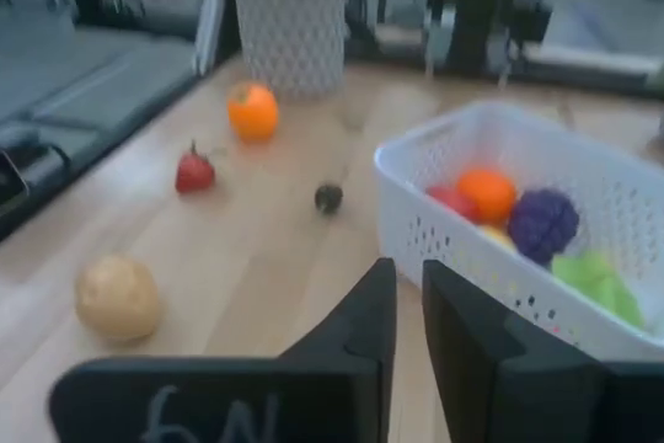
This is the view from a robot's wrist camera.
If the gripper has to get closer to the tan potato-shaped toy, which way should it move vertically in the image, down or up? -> down
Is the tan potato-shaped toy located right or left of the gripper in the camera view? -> left
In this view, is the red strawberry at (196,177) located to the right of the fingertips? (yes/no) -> no
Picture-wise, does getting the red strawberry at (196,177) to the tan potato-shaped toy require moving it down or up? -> down
